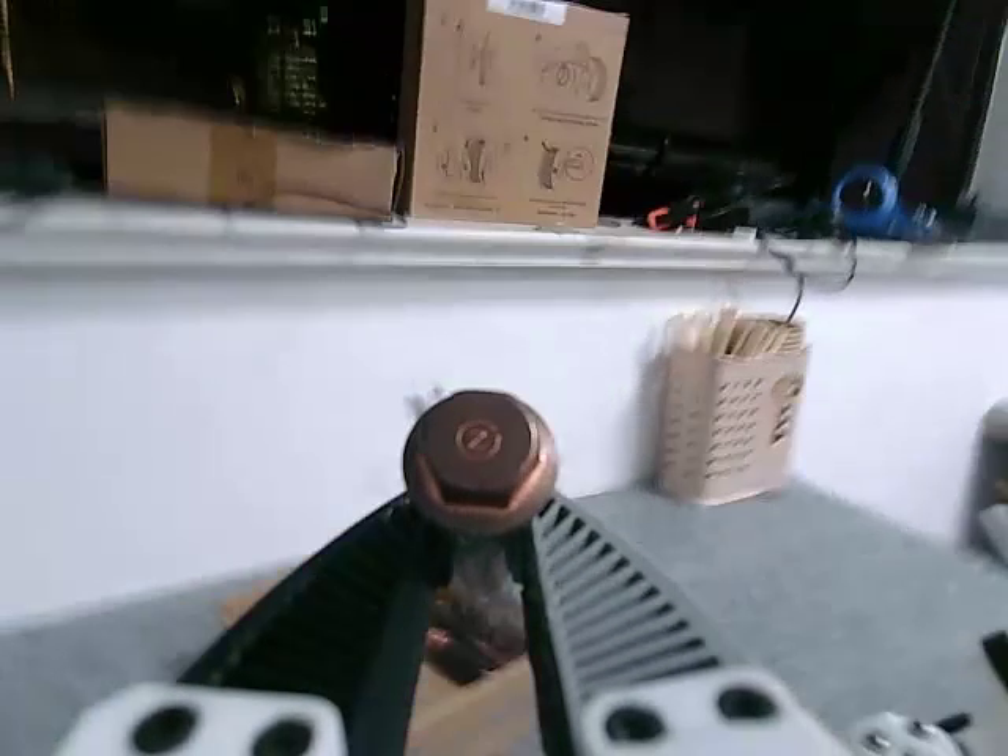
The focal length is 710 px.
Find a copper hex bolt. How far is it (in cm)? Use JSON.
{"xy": [463, 465], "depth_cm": 10.7}
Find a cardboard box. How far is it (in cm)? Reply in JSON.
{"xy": [509, 79], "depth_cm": 60.6}
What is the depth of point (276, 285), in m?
0.514
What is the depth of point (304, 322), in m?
0.531
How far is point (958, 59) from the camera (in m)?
1.112
